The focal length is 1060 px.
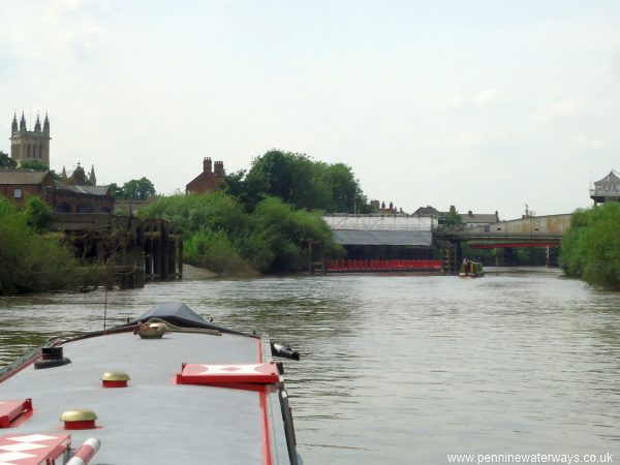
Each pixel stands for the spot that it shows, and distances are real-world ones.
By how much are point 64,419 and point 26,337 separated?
18.4 meters

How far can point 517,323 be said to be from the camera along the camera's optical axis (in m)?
29.8

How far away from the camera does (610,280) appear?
5516 cm

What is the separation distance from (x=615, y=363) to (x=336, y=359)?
16.8 ft

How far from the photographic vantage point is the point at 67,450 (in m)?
5.32

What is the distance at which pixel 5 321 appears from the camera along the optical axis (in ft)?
95.2

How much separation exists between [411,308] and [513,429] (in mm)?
25800

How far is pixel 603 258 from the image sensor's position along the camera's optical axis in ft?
180

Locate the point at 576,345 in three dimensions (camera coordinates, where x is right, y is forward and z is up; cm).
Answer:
(576, 2302, -245)

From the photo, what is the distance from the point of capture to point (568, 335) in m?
25.8

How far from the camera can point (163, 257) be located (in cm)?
6806

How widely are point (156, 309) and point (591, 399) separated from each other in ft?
20.3

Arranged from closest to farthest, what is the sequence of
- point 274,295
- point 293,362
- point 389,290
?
1. point 293,362
2. point 274,295
3. point 389,290

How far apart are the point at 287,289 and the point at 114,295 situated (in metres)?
10.7

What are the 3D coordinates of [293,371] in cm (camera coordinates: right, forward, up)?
(-27, 1767, -231)

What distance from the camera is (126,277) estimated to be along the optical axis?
52.8 metres

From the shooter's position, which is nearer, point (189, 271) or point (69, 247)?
point (69, 247)

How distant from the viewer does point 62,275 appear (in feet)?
157

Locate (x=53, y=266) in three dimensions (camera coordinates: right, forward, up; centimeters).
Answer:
(-1136, 4706, -149)

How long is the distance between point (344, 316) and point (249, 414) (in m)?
25.5

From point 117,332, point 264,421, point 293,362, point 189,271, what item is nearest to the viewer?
point 264,421

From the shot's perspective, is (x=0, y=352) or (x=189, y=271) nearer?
(x=0, y=352)

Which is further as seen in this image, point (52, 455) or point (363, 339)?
point (363, 339)
